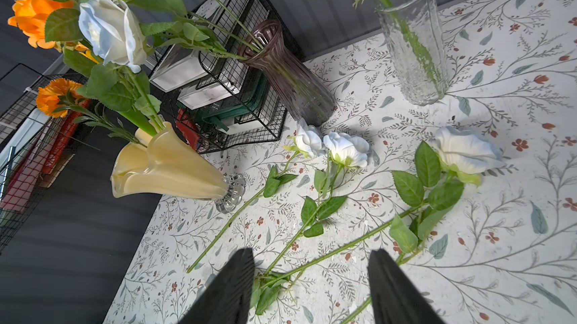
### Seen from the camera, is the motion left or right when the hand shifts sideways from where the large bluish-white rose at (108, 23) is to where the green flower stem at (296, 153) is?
Right

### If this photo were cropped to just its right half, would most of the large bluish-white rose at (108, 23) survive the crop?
No

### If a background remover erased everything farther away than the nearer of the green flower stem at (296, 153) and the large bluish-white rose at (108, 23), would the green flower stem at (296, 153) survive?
No

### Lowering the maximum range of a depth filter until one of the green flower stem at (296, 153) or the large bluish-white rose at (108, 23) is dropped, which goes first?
The green flower stem

